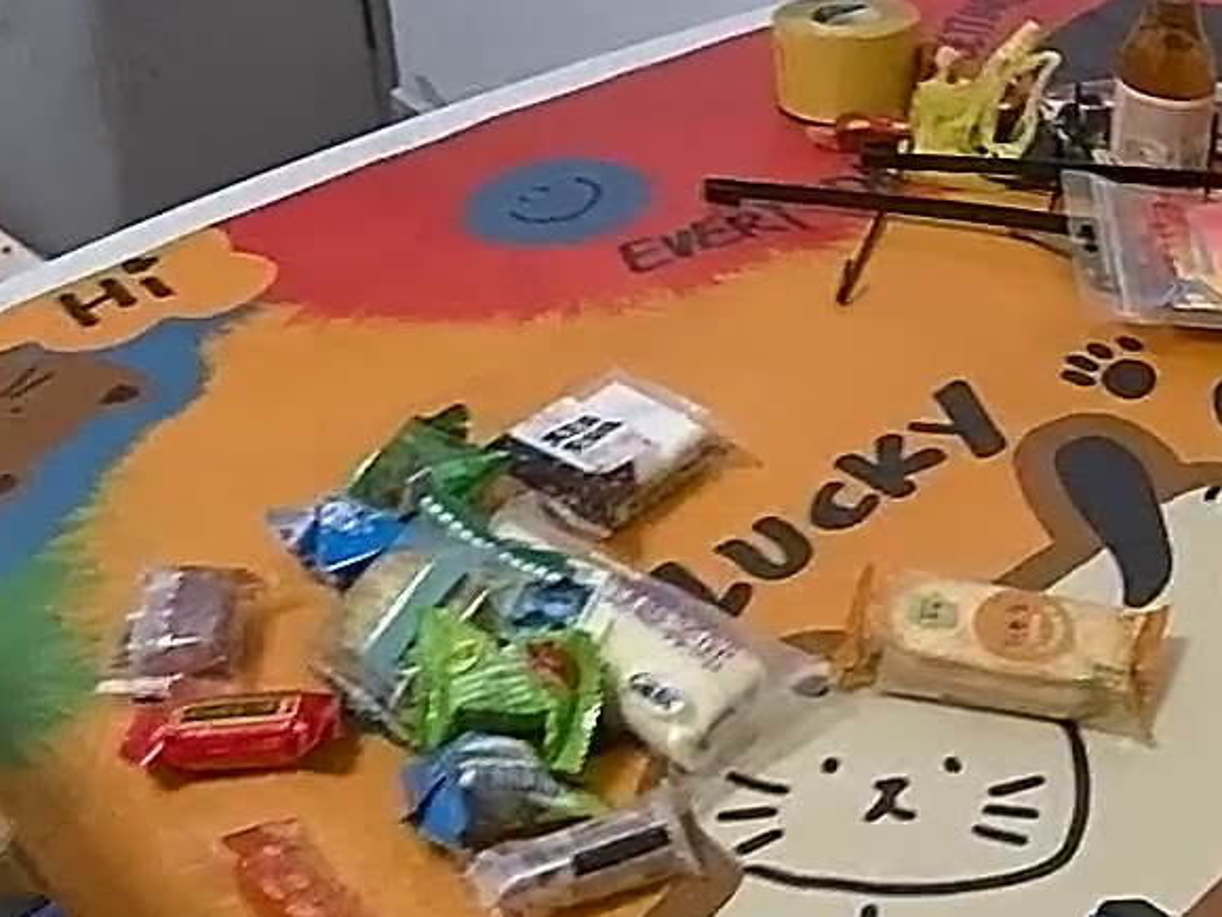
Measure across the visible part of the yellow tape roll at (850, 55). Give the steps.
Physical span ≈ 7.7 cm
Edges: (777, 61), (920, 55)
Span in the image = √((920 − 777)² + (61 − 55)²) = 143 px
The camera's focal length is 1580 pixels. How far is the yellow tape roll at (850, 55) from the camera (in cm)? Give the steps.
Depth = focal length × physical span / span in the image = 1580 × 7.7 / 143 = 85.1 cm
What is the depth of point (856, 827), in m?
0.461
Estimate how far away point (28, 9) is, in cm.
115.7
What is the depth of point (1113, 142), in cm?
74.8
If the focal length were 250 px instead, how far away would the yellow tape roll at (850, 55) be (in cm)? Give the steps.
Depth = focal length × physical span / span in the image = 250 × 7.7 / 143 = 13.5 cm
